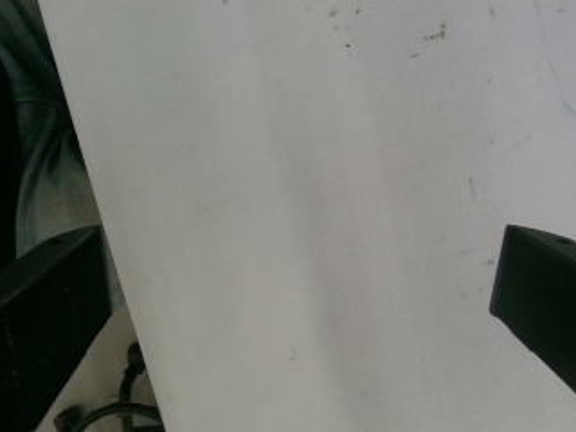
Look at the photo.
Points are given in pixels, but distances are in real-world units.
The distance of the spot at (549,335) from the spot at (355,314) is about 17.8 cm.
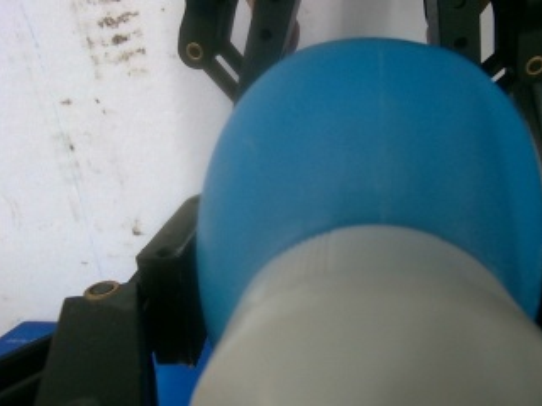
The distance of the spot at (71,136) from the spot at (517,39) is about 27.9 cm.
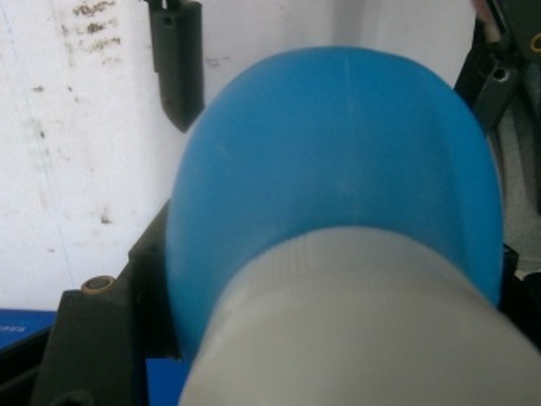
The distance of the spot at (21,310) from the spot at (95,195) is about 13.6 cm.
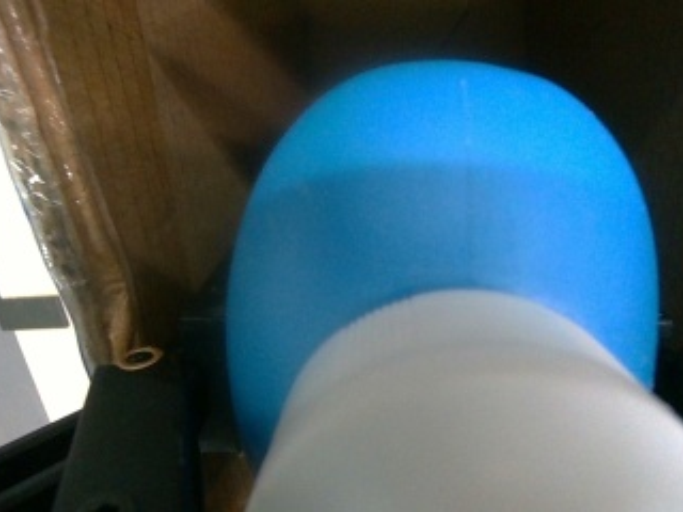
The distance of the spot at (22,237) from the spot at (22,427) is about 122.6 cm.
